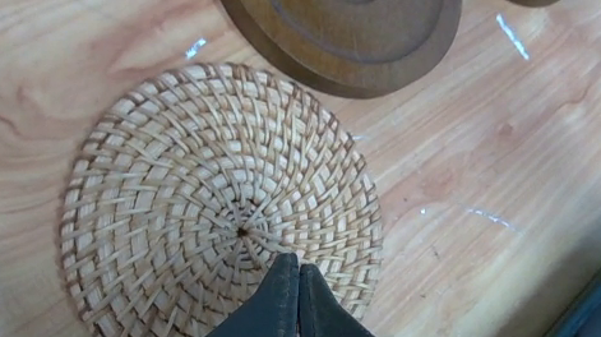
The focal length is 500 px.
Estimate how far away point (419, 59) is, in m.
0.195
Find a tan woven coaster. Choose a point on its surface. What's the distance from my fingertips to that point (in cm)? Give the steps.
Where the fingertips would meet: pixel (297, 271), depth: about 14.9 cm
Tan woven coaster: pixel (217, 169), depth: about 16.2 cm
Forward = object depth - fingertip depth = 16.2 - 14.9 = 1.3 cm
Right of the fingertips: about -2.6 cm
Down from the fingertips: about -3.1 cm
Straight-line distance = sqrt(forward^2 + right^2 + down^2) = sqrt(1.3^2 + (-2.6)^2 + (-3.1)^2) = 4.2 cm
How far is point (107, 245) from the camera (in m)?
0.141
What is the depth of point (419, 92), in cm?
20.5
